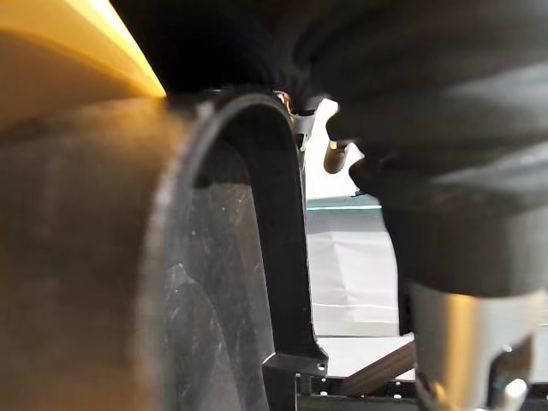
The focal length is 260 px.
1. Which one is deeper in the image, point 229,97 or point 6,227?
Point 229,97
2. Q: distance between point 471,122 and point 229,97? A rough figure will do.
5 cm
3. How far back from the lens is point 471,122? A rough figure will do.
4 cm
